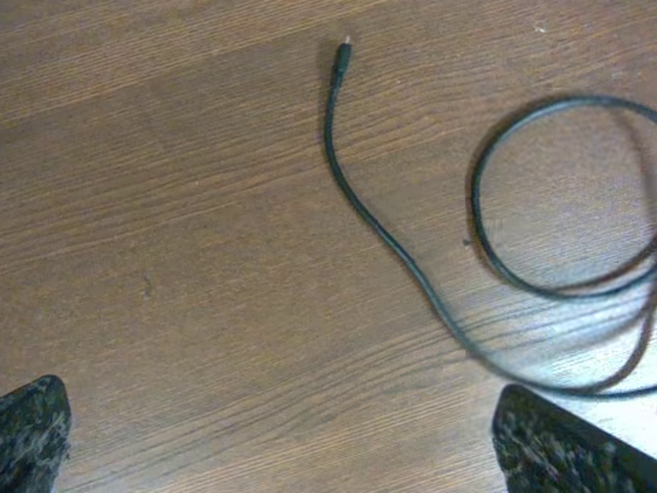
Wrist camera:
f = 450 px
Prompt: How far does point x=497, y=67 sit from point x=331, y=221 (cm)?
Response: approx. 16.7 centimetres

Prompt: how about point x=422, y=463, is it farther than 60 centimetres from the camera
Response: no

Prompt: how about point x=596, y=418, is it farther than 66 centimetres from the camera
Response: no

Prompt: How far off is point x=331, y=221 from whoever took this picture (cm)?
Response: approx. 32.1 centimetres

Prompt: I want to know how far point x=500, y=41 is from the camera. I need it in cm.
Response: approx. 33.7 centimetres

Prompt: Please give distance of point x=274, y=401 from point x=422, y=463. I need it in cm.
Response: approx. 11.5 centimetres

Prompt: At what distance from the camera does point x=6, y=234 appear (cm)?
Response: approx. 29.7 centimetres

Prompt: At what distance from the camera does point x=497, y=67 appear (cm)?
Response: approx. 33.6 centimetres

